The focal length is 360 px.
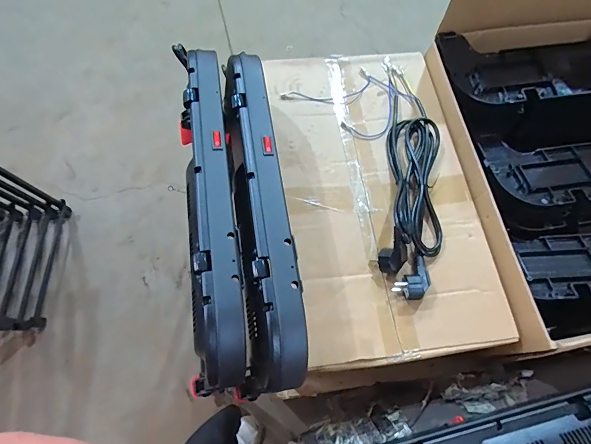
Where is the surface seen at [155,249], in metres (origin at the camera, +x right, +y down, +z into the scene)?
(-0.573, 0.114, 1.484)

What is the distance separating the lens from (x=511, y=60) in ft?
2.191

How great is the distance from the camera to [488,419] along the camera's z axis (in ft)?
1.617

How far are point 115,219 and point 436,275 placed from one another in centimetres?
136.7

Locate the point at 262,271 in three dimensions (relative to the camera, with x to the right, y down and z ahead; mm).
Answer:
(-37, 55, 404)

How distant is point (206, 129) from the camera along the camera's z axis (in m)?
0.461

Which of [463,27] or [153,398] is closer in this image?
[463,27]

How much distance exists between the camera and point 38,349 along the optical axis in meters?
1.345

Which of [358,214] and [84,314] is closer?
[358,214]

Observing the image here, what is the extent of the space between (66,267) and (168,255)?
1.279ft

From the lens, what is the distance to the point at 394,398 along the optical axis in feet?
1.929

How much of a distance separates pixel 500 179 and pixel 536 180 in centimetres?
6.5

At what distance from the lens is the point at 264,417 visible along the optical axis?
1226 mm

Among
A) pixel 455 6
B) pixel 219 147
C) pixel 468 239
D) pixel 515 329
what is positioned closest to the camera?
pixel 219 147

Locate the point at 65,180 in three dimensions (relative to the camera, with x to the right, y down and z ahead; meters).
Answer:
(-1.014, -0.182, 1.599)

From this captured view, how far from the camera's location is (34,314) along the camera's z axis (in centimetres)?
135.1

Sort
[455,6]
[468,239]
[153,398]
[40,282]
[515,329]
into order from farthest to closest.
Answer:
[40,282] → [153,398] → [455,6] → [468,239] → [515,329]

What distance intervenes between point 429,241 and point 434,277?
56mm

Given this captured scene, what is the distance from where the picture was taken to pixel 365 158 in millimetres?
618

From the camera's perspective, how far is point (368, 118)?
25.56 inches

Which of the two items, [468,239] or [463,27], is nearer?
[468,239]

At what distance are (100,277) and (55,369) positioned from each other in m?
0.356

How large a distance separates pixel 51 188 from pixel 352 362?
1.598 m
